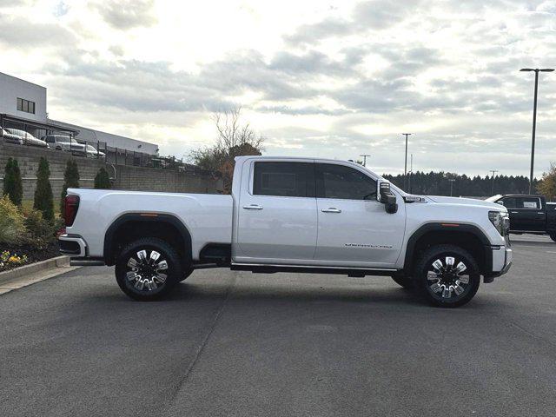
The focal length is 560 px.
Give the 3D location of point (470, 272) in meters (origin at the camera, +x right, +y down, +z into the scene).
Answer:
(2.73, 0.91, 7.93)

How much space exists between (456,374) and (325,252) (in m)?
3.17

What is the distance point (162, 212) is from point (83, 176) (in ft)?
77.6

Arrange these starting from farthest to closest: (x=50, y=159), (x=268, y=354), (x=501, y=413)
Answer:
(x=50, y=159)
(x=268, y=354)
(x=501, y=413)

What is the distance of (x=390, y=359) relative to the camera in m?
5.41

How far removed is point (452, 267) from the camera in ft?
26.0

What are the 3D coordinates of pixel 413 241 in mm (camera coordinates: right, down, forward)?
(1909, 473, 7883)

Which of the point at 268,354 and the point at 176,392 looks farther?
the point at 268,354

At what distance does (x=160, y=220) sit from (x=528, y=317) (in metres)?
5.20

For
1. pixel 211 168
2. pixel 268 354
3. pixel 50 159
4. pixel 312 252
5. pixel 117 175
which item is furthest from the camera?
pixel 211 168

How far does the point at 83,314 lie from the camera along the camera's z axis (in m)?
7.11

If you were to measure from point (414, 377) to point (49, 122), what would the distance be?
240 ft

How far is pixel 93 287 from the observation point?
30.2 feet

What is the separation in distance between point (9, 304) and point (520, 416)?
646 cm

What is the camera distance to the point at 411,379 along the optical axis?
483 cm

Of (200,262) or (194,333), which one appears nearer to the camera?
(194,333)

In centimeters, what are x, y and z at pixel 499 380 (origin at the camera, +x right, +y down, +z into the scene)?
(194, 150, 487)

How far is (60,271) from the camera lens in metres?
10.7

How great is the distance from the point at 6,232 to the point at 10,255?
0.57m

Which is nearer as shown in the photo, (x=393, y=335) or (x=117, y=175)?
(x=393, y=335)

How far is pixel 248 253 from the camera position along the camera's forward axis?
793cm

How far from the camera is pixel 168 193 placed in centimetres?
805

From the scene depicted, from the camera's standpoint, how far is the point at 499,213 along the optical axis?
26.5 ft
